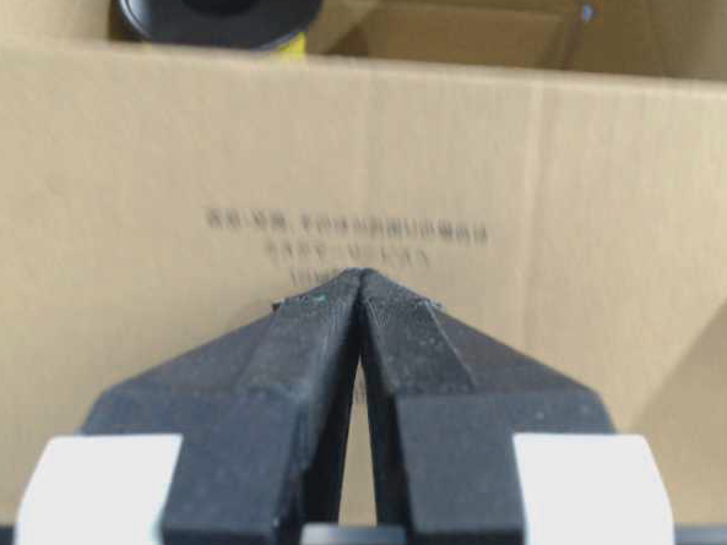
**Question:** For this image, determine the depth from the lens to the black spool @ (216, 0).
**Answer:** about 29 cm

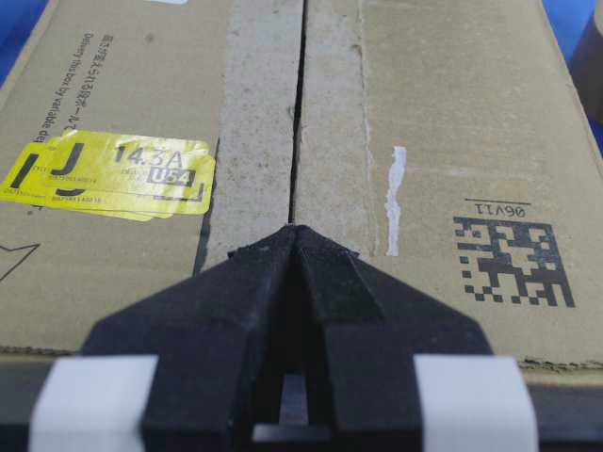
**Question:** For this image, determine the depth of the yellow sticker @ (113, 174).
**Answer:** about 15 cm

